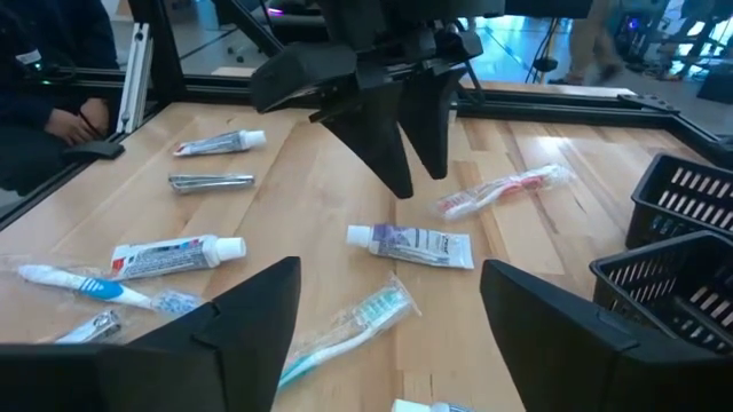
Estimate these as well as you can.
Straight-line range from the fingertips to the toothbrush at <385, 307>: 5.5 in.
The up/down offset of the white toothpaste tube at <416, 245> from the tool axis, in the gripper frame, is 2.9 in down.
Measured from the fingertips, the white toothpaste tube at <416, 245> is 7.3 in away.
